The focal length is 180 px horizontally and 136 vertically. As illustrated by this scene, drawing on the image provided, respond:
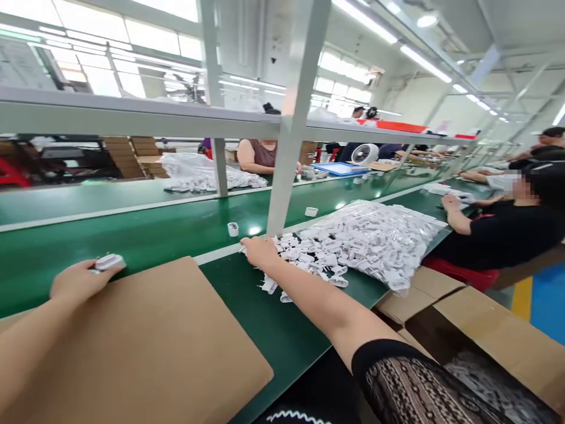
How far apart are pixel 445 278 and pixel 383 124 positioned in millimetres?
826

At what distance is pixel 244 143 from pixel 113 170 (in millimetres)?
2556

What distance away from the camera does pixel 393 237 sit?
0.54 m

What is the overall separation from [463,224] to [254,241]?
3.016 feet

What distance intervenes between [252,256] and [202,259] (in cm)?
16.1

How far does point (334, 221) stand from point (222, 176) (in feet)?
1.79

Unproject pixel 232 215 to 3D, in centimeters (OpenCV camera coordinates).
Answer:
(-27.0, 2.3, 98.9)

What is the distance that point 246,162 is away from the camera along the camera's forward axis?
4.222ft

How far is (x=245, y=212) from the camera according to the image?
1.03 m

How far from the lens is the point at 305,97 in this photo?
13.88 inches

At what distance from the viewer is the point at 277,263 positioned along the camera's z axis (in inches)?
15.64

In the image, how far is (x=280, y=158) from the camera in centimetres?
42.8

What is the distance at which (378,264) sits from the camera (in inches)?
19.36

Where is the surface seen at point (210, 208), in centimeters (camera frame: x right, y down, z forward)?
(-41.3, -2.3, 105.6)

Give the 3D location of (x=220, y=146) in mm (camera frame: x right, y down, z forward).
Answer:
(-250, -352, 751)

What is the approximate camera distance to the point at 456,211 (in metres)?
0.89

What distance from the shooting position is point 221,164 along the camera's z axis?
0.78m
